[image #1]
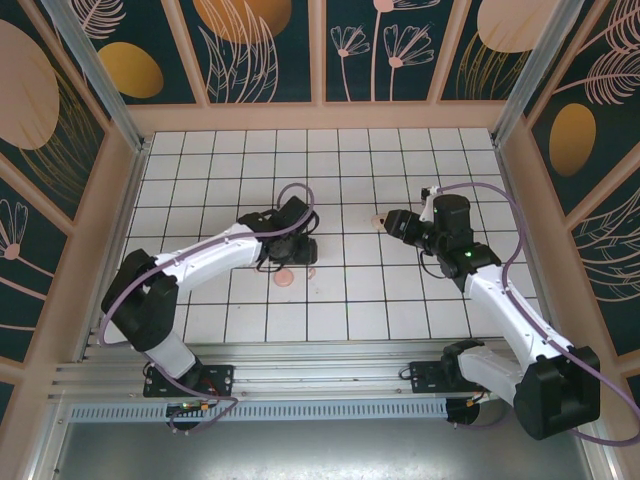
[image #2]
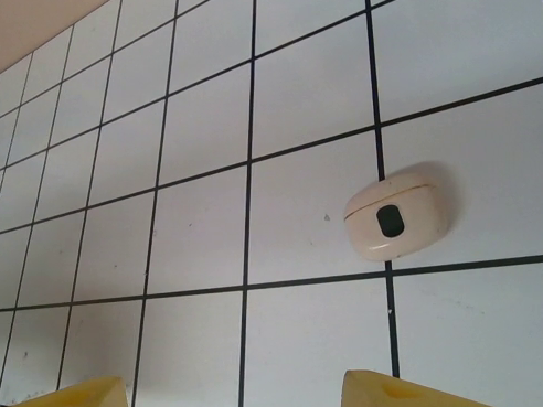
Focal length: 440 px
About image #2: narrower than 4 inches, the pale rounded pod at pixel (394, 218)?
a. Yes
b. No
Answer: a
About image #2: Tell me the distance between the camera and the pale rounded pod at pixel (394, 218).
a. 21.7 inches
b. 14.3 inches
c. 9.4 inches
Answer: c
